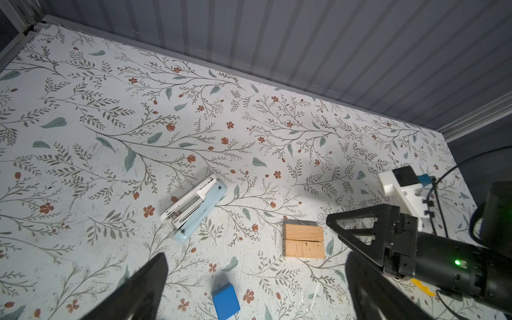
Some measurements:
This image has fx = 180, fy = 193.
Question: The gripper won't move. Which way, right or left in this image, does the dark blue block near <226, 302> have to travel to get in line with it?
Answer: Right

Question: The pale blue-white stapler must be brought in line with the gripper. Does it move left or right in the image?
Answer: Right

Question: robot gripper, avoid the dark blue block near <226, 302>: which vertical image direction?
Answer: Up

